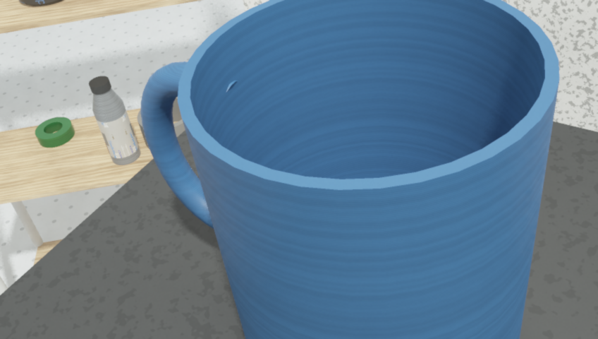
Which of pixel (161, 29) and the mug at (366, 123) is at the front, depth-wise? The mug at (366, 123) is closer to the camera.
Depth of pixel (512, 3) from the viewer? Roughly 26.9cm from the viewpoint.
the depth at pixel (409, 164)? I'd say 23.3cm.
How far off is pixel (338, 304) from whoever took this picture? Approximately 15.3cm.
